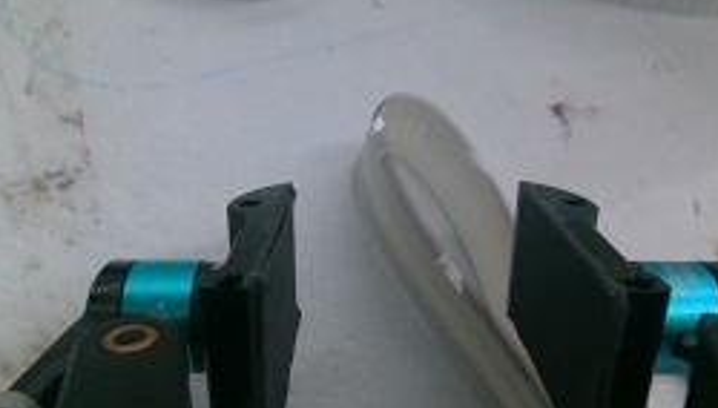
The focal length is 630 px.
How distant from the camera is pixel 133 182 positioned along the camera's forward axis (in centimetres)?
13.0

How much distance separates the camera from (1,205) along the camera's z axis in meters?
0.123

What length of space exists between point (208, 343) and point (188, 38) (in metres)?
0.103

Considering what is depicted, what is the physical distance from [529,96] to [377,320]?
2.98 inches

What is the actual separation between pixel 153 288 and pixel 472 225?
0.203 feet

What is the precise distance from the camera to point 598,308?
0.247 feet

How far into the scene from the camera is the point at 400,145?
13.4 centimetres

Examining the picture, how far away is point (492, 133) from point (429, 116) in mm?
16

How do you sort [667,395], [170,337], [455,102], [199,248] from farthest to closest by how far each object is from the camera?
[455,102]
[199,248]
[667,395]
[170,337]

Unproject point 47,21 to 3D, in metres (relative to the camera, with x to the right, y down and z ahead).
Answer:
(-0.076, -0.045, 0.152)

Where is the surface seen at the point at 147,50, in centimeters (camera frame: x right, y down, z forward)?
(-5.1, -3.7, 15.2)

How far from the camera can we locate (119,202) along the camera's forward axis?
12.7cm

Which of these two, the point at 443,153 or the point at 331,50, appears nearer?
the point at 443,153

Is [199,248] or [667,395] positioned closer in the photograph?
[667,395]

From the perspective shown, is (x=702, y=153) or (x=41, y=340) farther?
(x=702, y=153)

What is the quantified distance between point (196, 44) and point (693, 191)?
0.125m

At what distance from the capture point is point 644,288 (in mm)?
71

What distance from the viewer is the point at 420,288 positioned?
0.405 feet

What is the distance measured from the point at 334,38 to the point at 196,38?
0.035m

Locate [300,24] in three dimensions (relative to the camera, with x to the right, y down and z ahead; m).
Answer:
(-0.015, -0.047, 0.164)

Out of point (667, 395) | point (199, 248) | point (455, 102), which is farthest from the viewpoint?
point (455, 102)

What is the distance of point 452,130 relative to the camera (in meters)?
0.148

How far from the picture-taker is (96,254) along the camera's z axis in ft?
0.393
